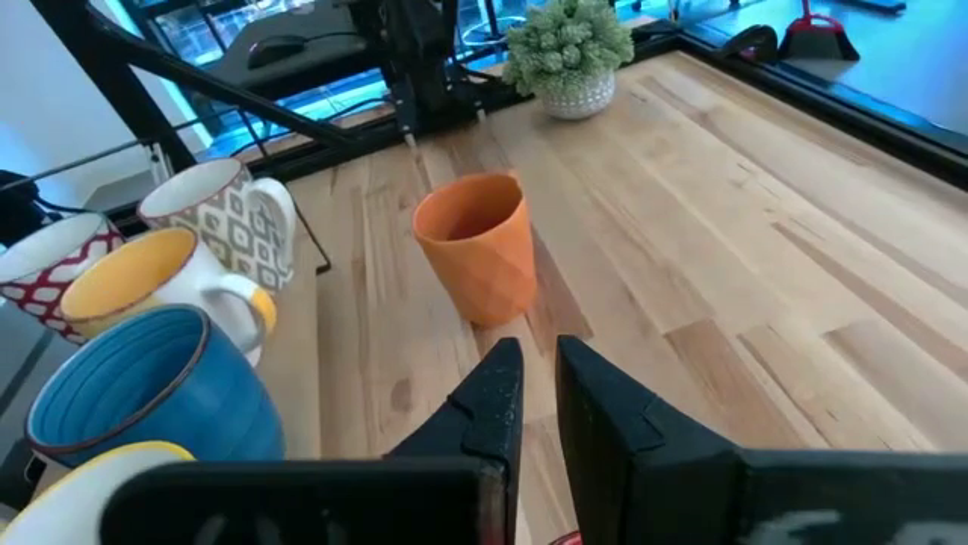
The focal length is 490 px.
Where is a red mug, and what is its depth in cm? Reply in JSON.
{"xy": [41, 264], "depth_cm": 33.8}
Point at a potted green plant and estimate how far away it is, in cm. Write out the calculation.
Location: (569, 46)
Endpoints: (510, 59), (629, 59)
Span in the image = 629 - 510 = 119 px
Real span ~ 14.1 cm
Depth = focal length * real span / span in the image = 490 * 14.1 / 119 = 58.1 cm
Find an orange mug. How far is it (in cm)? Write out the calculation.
Location: (499, 273)
Endpoints: (453, 183), (521, 313)
Span in the image = sqrt((521 - 453)**2 + (313 - 183)**2) = 147 px
Real span ~ 11.9 cm
Depth = focal length * real span / span in the image = 490 * 11.9 / 147 = 39.7 cm
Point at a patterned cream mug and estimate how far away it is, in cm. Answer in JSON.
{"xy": [236, 211], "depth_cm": 36.8}
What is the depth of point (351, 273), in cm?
50.5
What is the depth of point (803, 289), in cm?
35.7
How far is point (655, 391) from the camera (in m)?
0.326
